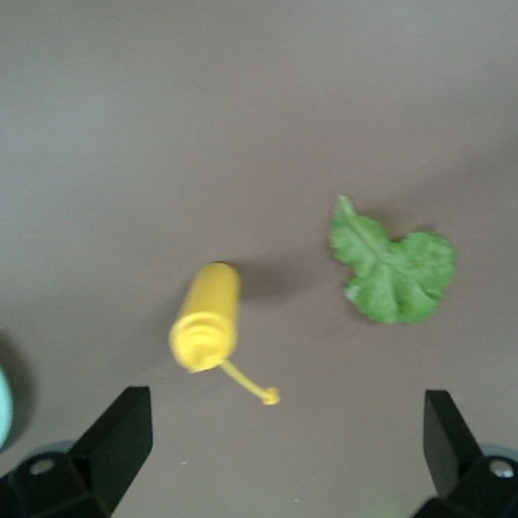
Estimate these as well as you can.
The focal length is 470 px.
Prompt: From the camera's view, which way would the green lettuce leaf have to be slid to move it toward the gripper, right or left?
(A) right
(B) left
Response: (B) left

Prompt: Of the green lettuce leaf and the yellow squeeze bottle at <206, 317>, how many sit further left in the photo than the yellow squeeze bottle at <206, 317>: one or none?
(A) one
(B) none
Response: (B) none

